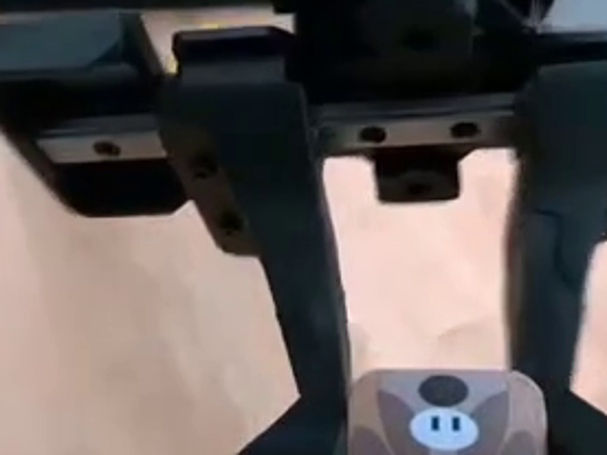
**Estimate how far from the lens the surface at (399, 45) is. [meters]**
I'd say 0.151 meters.

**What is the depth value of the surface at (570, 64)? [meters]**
It's about 0.135 meters away.

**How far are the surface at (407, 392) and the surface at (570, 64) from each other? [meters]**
Around 0.083 meters, point to point.

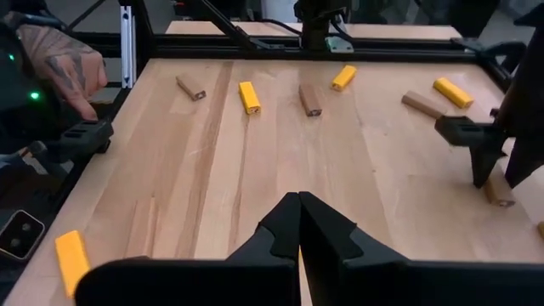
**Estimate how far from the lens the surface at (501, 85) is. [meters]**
I'd say 0.533 meters.

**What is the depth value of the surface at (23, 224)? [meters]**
It's about 0.295 meters away.

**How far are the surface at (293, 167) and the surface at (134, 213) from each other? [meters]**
Around 0.218 meters, point to point.

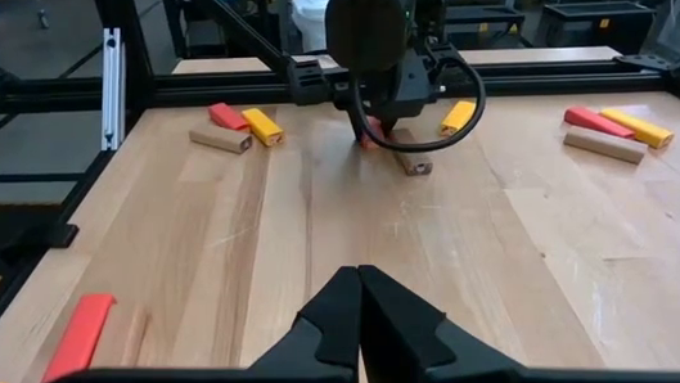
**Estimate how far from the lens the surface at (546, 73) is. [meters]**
I'd say 0.604 meters.

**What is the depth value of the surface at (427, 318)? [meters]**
It's about 0.074 meters away.

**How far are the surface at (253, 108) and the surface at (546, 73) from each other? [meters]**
Around 0.413 meters, point to point.

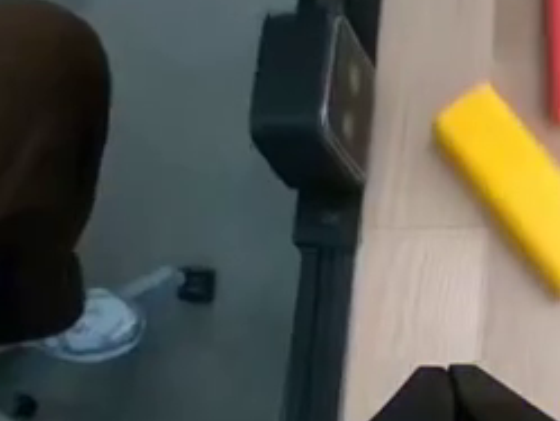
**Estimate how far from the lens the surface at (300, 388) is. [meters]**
I'd say 0.242 meters.

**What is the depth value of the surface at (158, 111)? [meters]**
It's about 1.267 meters away.

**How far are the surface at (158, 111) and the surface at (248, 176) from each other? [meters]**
Around 0.217 meters, point to point.

